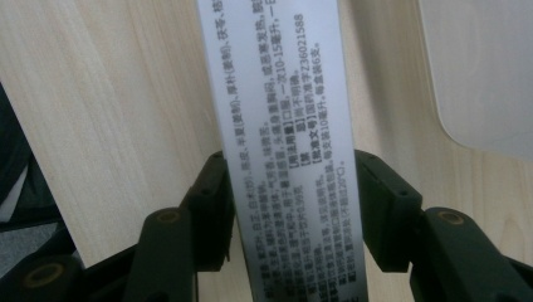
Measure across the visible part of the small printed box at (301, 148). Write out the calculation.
Real size ≈ 2.5 cm
Edge pixels: (225, 157), (352, 142)
Size in the image = √((352 - 225)² + (157 - 142)²) = 128 px
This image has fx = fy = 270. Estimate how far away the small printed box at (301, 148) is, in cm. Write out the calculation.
Depth = focal length · real size / size in the image = 270 · 2.5 / 128 = 5.3 cm
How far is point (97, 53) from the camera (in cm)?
13.8
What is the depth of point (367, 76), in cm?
14.9
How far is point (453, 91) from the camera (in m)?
0.151
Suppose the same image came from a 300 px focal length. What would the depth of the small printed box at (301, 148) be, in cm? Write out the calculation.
Depth = focal length · real size / size in the image = 300 · 2.5 / 128 = 5.9 cm
